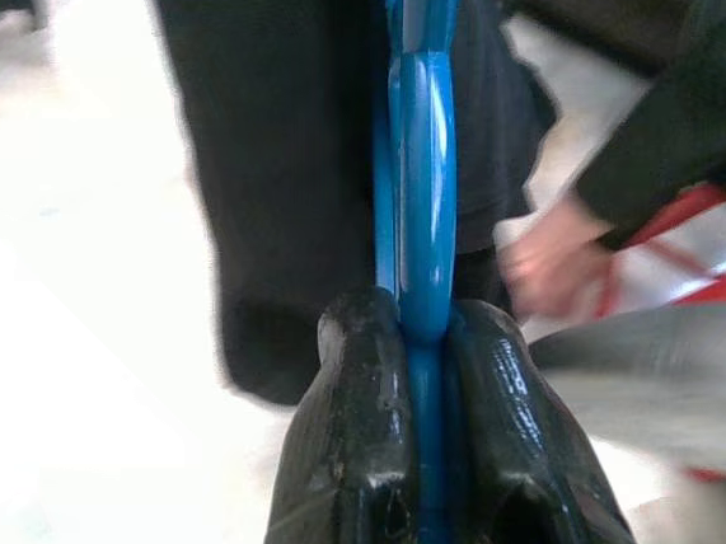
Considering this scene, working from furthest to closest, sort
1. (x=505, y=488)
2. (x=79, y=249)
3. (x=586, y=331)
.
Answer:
(x=79, y=249)
(x=586, y=331)
(x=505, y=488)

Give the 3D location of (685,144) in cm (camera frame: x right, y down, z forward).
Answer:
(33.8, -13.4, 53.0)

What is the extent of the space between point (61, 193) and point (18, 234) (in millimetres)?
87

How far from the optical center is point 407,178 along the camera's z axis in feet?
0.265

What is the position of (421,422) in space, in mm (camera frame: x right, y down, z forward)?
(9, 22, 75)

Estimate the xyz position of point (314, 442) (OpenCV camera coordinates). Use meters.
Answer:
(-0.006, 0.020, 0.061)

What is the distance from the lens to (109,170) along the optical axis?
848mm

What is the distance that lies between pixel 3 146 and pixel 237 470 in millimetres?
630

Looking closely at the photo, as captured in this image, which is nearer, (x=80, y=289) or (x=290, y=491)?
(x=290, y=491)

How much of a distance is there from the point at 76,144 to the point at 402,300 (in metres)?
0.931

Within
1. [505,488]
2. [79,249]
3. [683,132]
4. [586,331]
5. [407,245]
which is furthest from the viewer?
[79,249]

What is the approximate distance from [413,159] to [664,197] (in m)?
0.607

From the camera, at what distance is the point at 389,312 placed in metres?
0.083

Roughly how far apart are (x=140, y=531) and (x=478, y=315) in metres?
0.716

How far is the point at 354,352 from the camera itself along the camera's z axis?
0.232ft

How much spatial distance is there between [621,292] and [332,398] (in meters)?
0.957

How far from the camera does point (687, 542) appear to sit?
0.815 m

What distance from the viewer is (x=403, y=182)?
8.1 cm

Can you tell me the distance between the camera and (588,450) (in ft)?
0.207

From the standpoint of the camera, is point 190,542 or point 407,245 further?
point 190,542

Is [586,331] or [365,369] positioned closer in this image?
[365,369]

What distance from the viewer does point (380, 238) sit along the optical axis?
0.124m

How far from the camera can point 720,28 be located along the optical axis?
0.484 m
